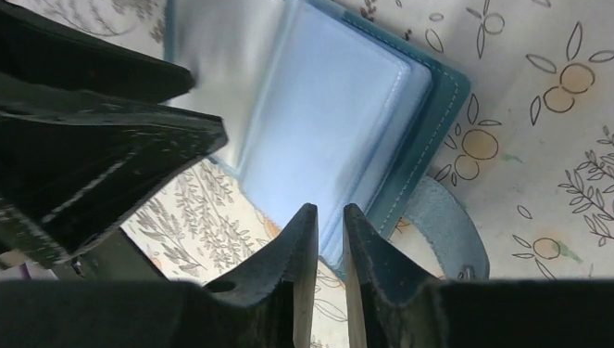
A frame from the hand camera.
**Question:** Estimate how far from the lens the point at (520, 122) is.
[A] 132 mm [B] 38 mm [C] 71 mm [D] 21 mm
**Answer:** A

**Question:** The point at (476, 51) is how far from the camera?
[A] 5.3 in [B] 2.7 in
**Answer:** A

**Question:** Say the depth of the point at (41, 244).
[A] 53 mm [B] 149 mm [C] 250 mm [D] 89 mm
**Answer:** B

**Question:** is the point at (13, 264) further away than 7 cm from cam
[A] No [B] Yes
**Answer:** B

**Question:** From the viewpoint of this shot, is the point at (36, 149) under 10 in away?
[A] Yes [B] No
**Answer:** A

